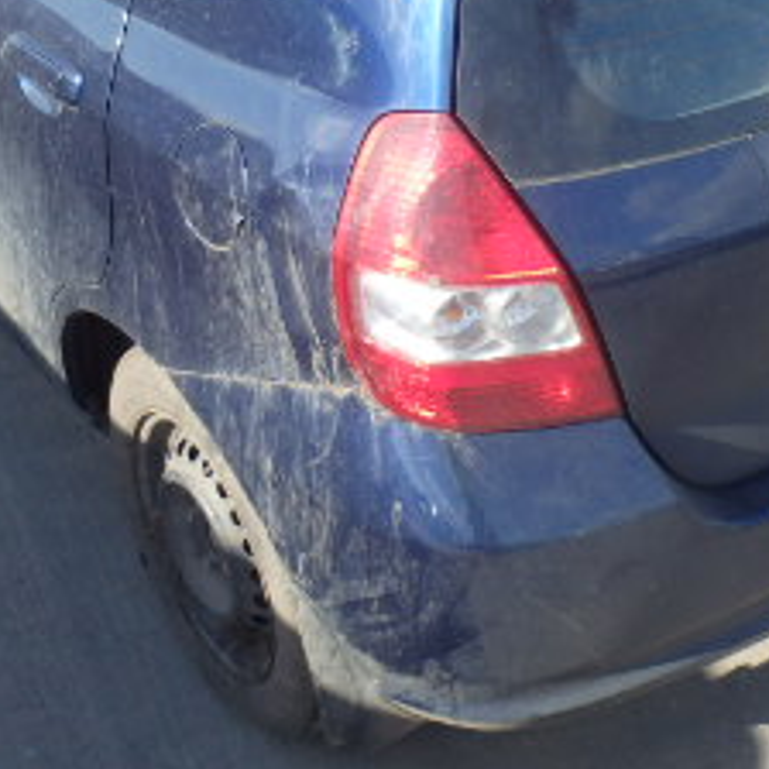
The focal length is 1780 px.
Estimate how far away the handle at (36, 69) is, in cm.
226.1
